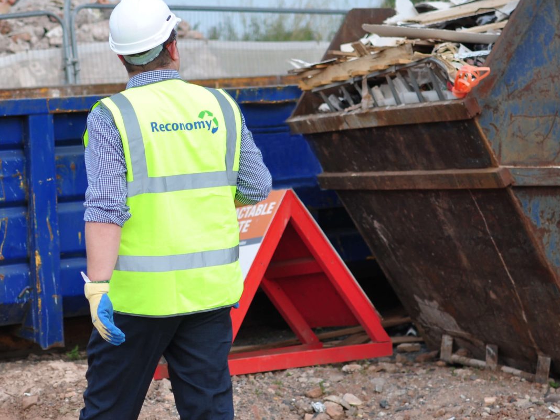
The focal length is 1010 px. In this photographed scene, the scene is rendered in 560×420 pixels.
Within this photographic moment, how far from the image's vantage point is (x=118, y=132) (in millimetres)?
2904

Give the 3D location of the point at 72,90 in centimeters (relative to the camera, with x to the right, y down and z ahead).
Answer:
(-143, -82, 687)

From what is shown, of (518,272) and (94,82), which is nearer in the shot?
(518,272)

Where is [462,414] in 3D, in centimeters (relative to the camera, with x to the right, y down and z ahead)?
(80, 90, 453)

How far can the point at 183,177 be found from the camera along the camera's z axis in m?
2.99

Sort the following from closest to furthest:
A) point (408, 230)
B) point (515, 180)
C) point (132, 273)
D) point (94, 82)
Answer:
point (132, 273)
point (515, 180)
point (408, 230)
point (94, 82)

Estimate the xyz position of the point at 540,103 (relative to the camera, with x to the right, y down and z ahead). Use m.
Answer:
(1.08, -0.44, 4.28)

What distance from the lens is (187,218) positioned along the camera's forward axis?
118 inches

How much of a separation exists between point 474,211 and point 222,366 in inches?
70.2

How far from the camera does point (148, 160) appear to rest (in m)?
2.93

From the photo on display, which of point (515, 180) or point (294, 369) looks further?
point (294, 369)

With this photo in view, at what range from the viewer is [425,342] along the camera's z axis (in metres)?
5.54

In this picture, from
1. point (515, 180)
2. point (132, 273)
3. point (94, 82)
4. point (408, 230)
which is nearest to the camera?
point (132, 273)

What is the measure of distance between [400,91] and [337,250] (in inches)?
68.0

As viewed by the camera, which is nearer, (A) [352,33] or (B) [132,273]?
(B) [132,273]

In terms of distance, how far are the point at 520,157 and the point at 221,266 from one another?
5.65ft

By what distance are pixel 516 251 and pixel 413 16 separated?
1.69 metres

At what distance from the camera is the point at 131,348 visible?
3006 millimetres

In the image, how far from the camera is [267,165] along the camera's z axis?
599 cm

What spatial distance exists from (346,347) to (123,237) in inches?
105

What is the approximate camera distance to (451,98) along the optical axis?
4.39 meters

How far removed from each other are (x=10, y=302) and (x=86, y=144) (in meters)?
2.43

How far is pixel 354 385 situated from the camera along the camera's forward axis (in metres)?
5.08
